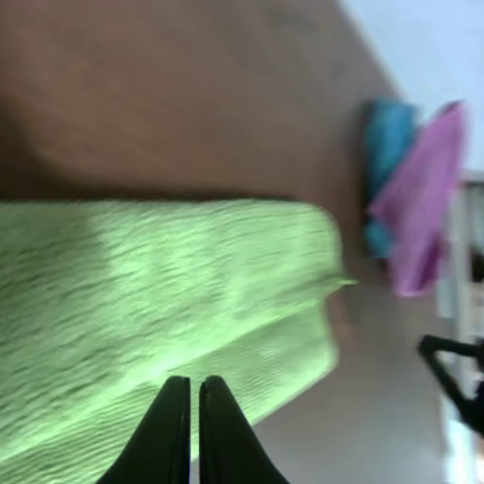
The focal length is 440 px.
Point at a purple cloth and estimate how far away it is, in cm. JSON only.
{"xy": [410, 203], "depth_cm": 48.0}
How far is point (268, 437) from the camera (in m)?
0.288
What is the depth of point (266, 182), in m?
0.308
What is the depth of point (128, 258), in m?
0.169
